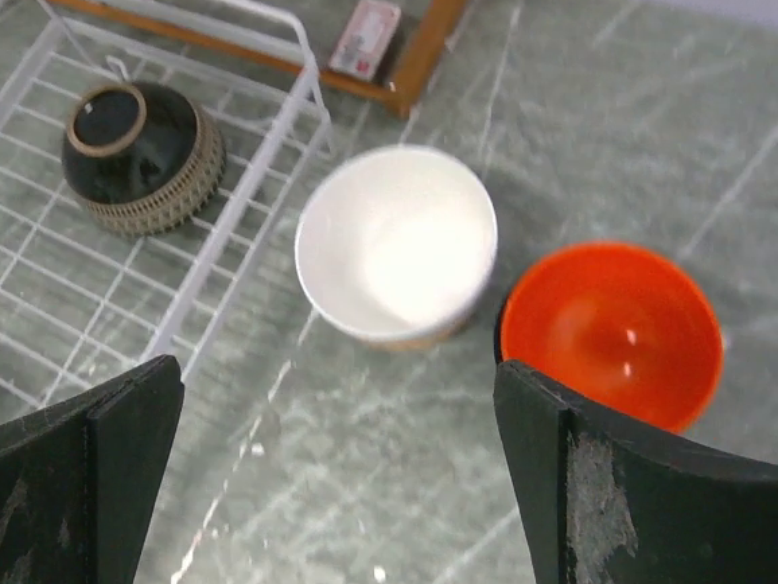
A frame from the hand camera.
Estimate how far the white bowl at <397, 245> sits to the left or right of the gripper tips. [mm] Use a full sentence.
Answer:
Compared with the fingertips, the white bowl at <397, 245> sits off to the side by 29 millimetres right.
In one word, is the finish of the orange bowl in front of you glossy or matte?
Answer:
Glossy
How far ahead of the fingertips, along the approach axis, is the orange bowl at <610, 333> in mm? Use a full sentence.
Answer:
For the fingertips to be even with the orange bowl at <610, 333>, the arm must advance 104 millimetres.
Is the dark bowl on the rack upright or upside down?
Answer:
Upside down
How far do I need to slide sideways to line up with the orange bowl at <610, 333> in mm? Use a full sentence.
Answer:
Compared with the fingertips, the orange bowl at <610, 333> sits off to the side by 153 millimetres right.
Would the hand remain short of the white bowl at <397, 245> following a 300 millimetres forward move along its axis? (yes/no)
Answer:
No.
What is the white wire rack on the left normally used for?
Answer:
Drying or holding dishes
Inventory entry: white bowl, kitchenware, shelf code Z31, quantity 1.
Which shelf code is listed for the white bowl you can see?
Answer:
Z31
